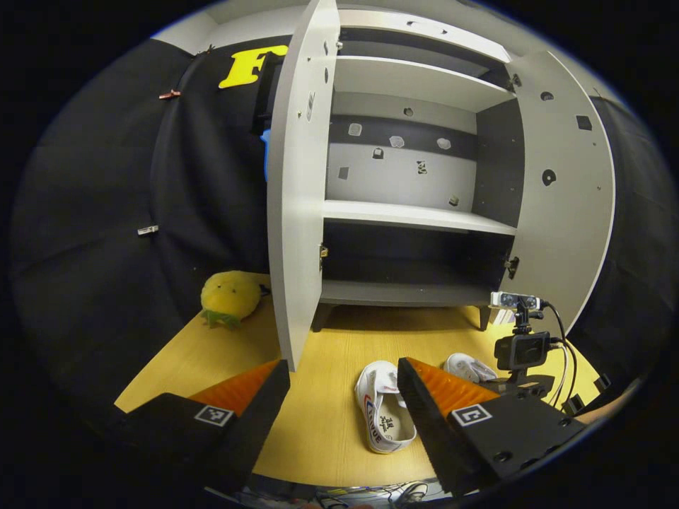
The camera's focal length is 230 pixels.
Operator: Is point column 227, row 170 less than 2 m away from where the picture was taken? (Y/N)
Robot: Y
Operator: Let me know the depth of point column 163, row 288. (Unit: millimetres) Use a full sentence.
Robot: In this image, the depth of point column 163, row 288 is roughly 745 mm.
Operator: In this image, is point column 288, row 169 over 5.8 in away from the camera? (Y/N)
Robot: Y
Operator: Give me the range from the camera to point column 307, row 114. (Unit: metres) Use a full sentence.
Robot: Along the camera's viewing axis, point column 307, row 114 is 0.211 m out.
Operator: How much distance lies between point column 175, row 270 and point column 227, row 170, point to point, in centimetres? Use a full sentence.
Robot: The estimated distance from point column 227, row 170 to point column 175, row 270 is 53.0 cm.
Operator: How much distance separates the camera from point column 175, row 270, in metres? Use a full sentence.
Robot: The camera is separated from point column 175, row 270 by 0.793 m.
